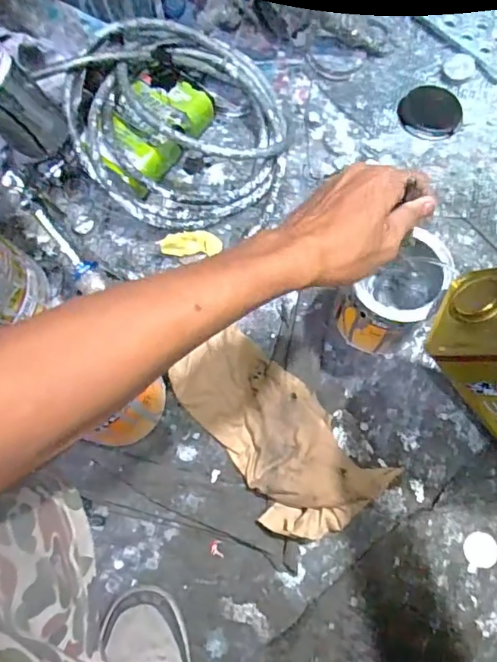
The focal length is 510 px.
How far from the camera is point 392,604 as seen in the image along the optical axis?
0.555 meters

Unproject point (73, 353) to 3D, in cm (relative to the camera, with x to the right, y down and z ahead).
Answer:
(-7.9, 1.0, 22.9)

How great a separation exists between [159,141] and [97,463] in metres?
0.424

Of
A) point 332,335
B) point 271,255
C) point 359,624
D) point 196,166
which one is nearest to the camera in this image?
point 271,255

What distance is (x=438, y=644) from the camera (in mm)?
539

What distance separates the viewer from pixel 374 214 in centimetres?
33.8

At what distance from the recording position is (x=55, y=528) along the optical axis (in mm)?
343

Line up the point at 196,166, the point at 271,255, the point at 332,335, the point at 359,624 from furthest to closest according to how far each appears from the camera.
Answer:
the point at 196,166 → the point at 332,335 → the point at 359,624 → the point at 271,255

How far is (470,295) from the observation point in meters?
0.478

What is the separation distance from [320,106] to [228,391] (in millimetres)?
464

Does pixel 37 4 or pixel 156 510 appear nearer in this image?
pixel 156 510

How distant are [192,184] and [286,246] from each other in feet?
1.481

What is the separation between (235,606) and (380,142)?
63.9 cm

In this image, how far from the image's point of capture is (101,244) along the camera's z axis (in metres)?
0.711

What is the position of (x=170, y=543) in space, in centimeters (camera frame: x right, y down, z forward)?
(-8.9, 24.4, 58.3)

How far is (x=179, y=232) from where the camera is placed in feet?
2.220

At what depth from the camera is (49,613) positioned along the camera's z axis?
307 mm

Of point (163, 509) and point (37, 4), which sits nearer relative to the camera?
point (163, 509)

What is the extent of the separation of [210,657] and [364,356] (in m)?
0.381

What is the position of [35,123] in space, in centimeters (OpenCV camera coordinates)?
(-24.9, -24.3, 59.4)

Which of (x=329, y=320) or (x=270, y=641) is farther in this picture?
(x=329, y=320)

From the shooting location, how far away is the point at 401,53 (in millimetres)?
791

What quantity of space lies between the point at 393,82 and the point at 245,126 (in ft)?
0.780
